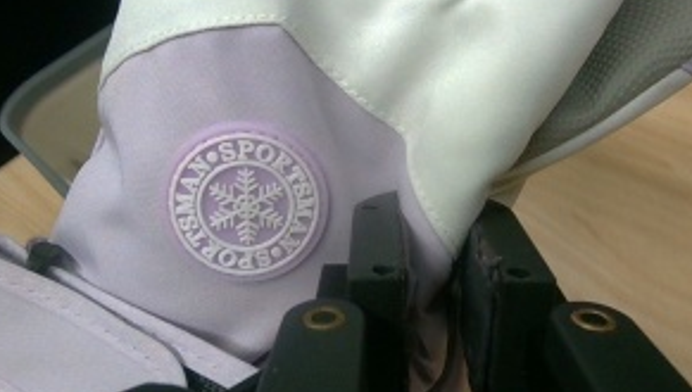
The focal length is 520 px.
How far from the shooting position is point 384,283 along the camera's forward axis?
0.237 ft

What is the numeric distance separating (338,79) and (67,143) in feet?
1.016

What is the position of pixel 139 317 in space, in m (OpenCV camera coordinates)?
(-0.038, 0.022, 0.096)

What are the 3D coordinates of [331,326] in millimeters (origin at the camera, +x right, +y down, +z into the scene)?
(-2, 17, 67)

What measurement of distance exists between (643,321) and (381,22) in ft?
0.690

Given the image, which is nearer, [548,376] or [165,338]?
[548,376]

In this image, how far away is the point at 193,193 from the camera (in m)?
0.091

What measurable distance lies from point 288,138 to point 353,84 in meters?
0.014

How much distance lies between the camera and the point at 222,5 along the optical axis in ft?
0.291

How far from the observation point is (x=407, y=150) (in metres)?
0.091

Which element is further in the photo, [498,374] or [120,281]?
[120,281]

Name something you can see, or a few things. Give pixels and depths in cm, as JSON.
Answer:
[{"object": "round snowflake badge", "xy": [246, 205], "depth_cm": 9.1}]

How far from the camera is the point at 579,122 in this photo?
0.096 metres

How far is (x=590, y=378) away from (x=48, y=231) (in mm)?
391

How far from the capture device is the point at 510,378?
0.076m

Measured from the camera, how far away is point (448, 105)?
0.285 feet

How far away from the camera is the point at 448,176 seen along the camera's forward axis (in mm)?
89
